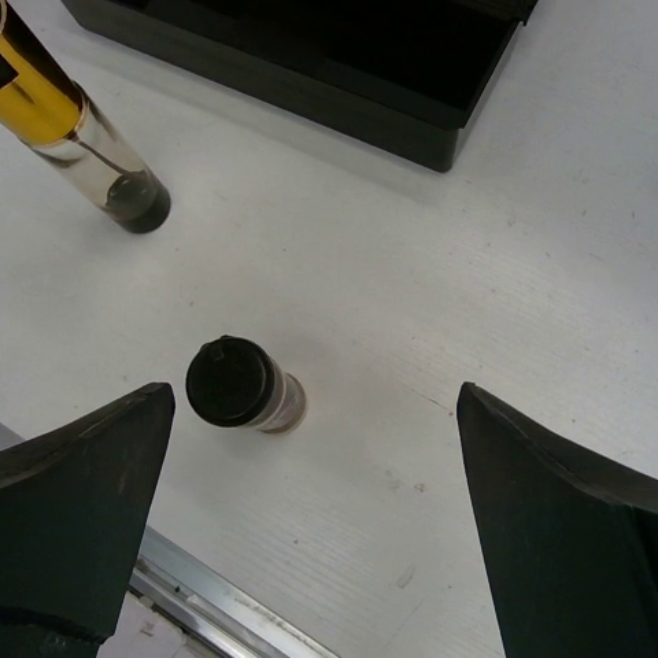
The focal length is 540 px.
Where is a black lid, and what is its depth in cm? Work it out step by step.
Position in the image: (230, 377)
Edges: (204, 420), (254, 345)
Span in pixels = √((254 - 204)² + (420 - 345)²) = 90 px
Real span ≈ 4.0 cm
Distance from the camera = focal length · real span / span in pixels = 540 · 4.0 / 90 = 24.0 cm
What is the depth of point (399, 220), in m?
0.36
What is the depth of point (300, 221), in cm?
36.7
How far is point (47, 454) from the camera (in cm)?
9.2
